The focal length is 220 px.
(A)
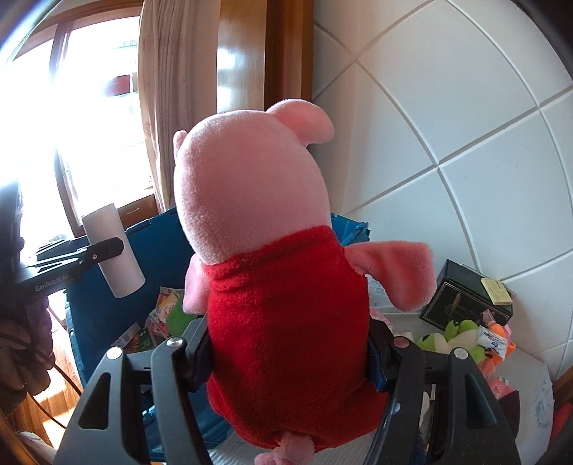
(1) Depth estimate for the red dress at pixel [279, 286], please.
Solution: 77 millimetres
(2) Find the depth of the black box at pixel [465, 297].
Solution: 452 millimetres
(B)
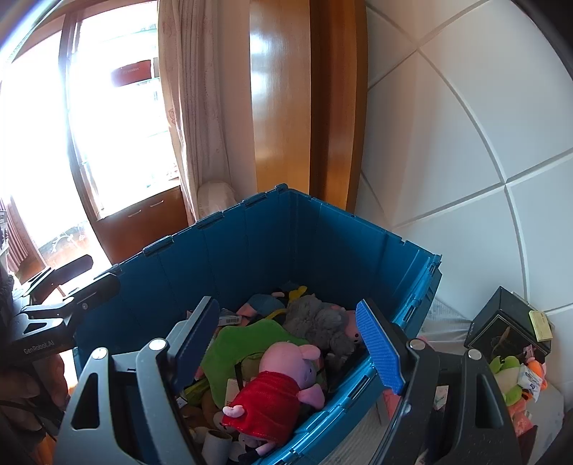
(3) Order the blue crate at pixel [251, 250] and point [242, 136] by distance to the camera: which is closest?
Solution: the blue crate at pixel [251, 250]
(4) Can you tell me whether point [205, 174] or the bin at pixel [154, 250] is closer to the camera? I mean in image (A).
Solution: point [205, 174]
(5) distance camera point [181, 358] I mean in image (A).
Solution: 69 millimetres
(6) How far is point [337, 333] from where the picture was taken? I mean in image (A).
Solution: 77 millimetres
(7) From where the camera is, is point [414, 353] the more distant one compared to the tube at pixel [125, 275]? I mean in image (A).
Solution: nope
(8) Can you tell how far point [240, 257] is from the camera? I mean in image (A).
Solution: 78 millimetres
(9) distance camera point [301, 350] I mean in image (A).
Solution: 73 millimetres
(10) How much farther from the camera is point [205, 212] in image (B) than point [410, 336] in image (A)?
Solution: 745 millimetres
